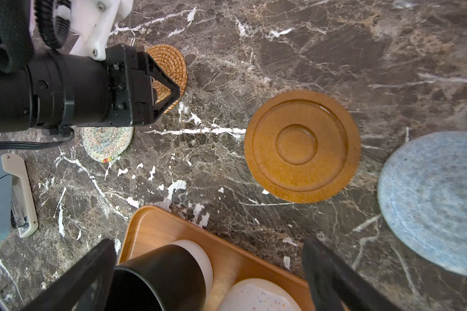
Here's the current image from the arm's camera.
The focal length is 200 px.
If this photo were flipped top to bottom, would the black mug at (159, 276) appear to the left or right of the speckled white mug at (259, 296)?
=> left
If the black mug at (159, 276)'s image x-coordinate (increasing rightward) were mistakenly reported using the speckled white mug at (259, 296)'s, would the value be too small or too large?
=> too large
